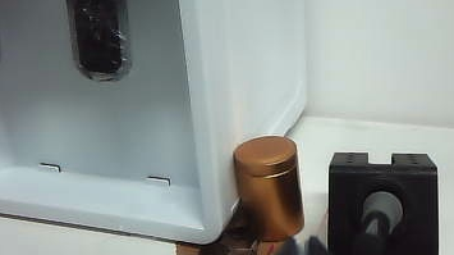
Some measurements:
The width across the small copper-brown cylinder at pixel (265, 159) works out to 0.04 m.
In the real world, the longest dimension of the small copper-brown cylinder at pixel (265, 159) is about 0.08 m.
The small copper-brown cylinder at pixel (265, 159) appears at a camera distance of 0.41 m.
